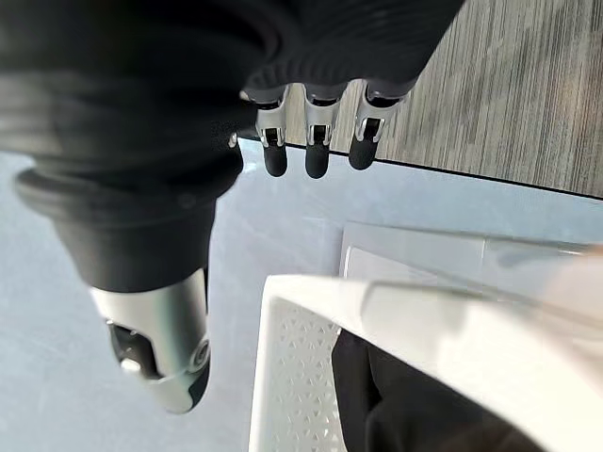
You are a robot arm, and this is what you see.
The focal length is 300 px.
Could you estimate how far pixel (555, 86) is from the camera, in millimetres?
926
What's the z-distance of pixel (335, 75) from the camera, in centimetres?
8.1
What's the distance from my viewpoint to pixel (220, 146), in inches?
2.5
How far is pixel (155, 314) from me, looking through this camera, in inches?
2.7
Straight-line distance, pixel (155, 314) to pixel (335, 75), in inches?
3.0
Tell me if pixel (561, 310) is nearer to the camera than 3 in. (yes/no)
No.
